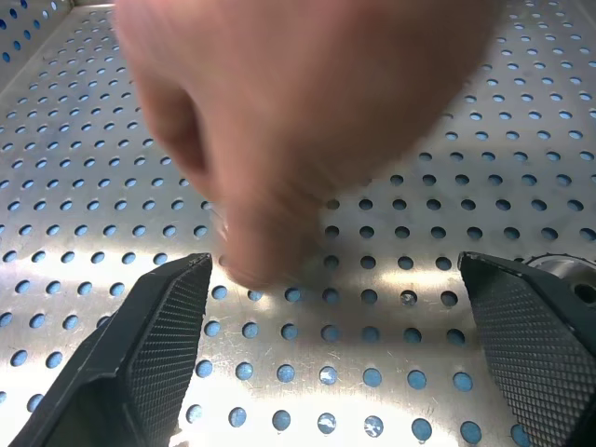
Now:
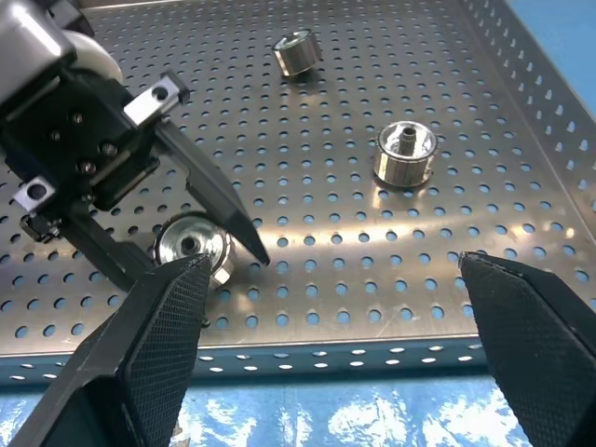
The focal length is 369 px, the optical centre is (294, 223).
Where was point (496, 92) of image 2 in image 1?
out of view
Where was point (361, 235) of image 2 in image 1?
[411, 425]
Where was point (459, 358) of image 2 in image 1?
out of view
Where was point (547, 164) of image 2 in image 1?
out of view
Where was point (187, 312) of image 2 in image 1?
on the gripper
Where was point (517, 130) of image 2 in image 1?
out of view
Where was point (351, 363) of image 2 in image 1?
out of view
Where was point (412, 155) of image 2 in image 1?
hidden
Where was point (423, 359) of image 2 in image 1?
out of view
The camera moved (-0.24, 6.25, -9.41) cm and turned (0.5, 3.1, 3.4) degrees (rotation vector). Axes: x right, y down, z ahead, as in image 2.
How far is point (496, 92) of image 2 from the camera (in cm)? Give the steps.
Match in image 1: out of view, so can't triangulate
Depth by eye ≈ 28.5 cm
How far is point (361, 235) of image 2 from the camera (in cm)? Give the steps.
Match in image 1: (411, 425)
Lens distortion: small
With the camera's turn undone = (411, 425) rotated by (-0.5, -3.1, -3.4) degrees = (402, 419)
Parallax in y = 419 - 235 = 184 px
Pixels from centre = 419 - 223 = 196 px
Depth = (focal length * move down - pixels from centre * move ahead) / parallax = (369 * 6.25 - 196 * (-9.41)) / 184 = (2306.25 - (-1844.36)) / 184 = 4150.61 / 184 = 22.6 cm
